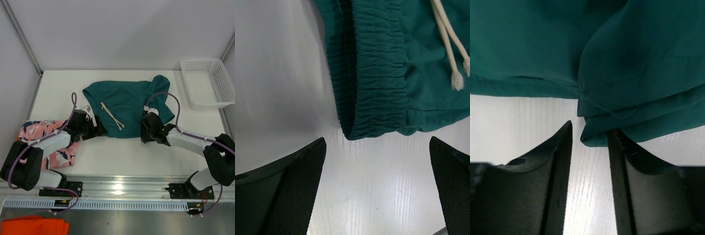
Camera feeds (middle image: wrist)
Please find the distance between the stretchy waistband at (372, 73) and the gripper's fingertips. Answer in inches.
My estimate: 2.0 in.
